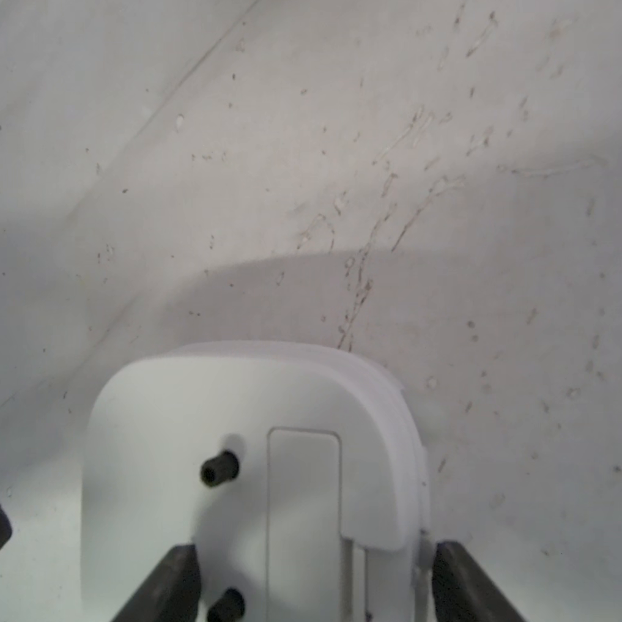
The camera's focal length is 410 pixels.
- In the tool frame, what is the left/right and up/down move toward the long rectangular battery cover @ (304, 512)?
- Left by 2 mm, up by 14 mm
